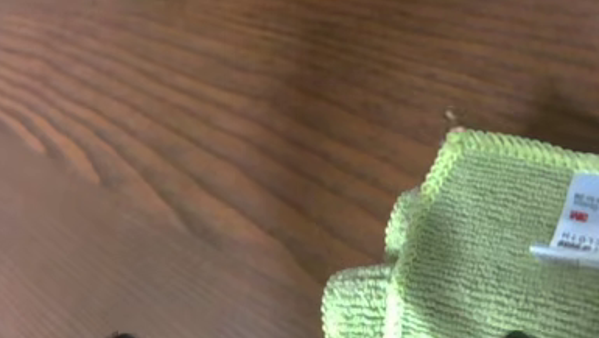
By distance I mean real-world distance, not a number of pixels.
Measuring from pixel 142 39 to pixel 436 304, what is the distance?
234mm

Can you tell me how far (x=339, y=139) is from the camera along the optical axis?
205 mm

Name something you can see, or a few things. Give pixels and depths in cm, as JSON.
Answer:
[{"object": "cloth", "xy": [567, 313], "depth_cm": 11.1}]

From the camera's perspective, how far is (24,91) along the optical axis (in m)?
0.346

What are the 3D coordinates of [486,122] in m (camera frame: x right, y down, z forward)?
(0.066, -0.016, 0.176)

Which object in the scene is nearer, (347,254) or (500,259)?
(500,259)

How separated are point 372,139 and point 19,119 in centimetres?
25.9

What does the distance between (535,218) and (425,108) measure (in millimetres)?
76

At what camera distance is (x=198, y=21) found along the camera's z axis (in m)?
0.269

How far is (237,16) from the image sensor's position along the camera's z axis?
10.01 inches

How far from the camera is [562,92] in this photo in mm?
165

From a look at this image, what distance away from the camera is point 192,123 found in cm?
25.3

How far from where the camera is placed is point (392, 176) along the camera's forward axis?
18.9cm

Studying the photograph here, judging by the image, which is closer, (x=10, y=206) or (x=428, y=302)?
(x=428, y=302)

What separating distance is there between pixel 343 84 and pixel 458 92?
0.160 ft

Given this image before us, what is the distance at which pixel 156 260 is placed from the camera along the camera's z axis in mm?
243

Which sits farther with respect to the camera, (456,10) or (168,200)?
(168,200)

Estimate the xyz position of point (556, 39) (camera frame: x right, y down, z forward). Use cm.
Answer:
(8.7, -4.4, 17.0)
